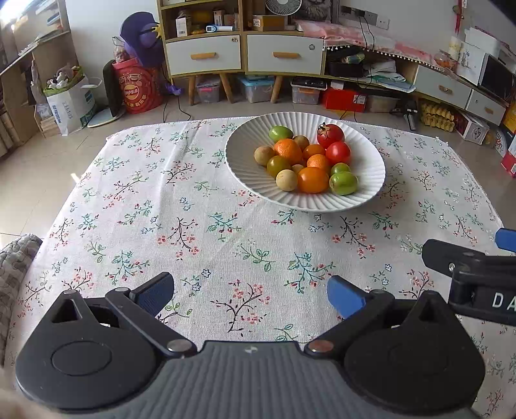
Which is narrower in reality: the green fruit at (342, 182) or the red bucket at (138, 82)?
The green fruit

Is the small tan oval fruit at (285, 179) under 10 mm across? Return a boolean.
False

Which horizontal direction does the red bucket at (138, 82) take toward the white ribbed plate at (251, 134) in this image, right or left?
Right

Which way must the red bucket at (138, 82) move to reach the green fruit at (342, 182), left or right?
Right

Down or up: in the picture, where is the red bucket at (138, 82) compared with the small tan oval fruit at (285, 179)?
Up

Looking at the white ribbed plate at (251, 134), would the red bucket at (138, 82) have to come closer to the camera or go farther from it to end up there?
Closer

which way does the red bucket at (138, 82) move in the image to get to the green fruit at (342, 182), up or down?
Down

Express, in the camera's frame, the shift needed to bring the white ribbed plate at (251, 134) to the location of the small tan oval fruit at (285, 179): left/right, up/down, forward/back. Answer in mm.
37 mm right / 78 mm down / 71 mm back

